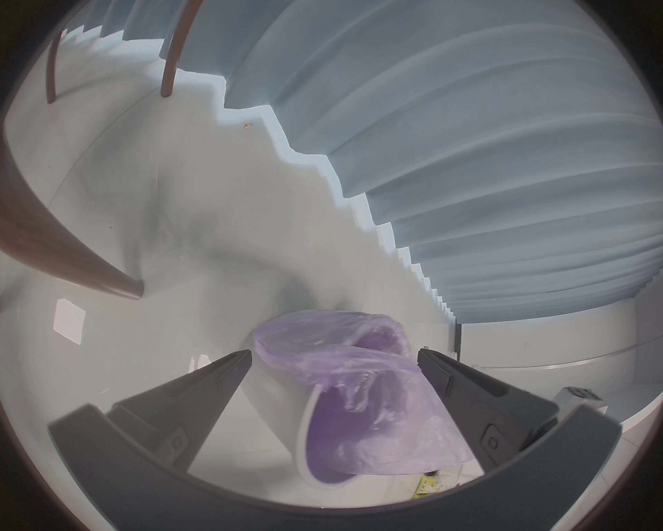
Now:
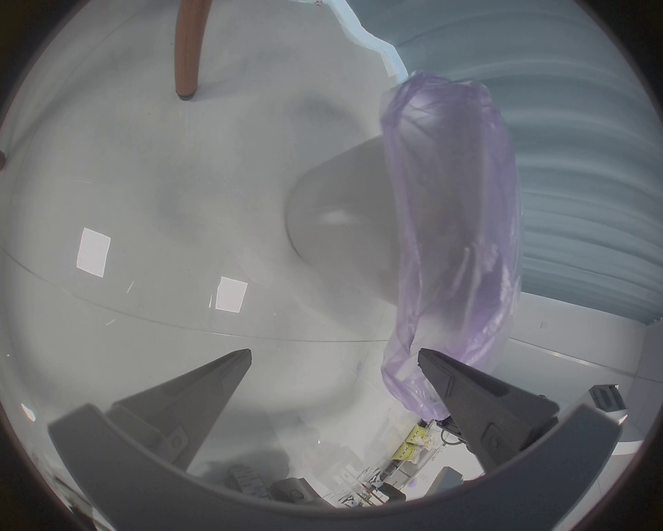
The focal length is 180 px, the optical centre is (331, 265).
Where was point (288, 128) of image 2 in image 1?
[224, 304]
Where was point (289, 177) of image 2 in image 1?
[233, 346]
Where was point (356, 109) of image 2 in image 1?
[287, 254]
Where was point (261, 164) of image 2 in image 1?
[208, 344]
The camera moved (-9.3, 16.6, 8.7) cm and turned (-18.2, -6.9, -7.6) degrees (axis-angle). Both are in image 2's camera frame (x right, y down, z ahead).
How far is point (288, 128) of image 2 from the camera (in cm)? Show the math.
In image 1: (224, 304)
Lens distortion: too large to triangulate
Depth by eye ≈ 23.9 cm
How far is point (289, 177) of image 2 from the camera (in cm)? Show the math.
In image 1: (233, 346)
Lens distortion: too large to triangulate
Depth by eye ≈ 26.3 cm
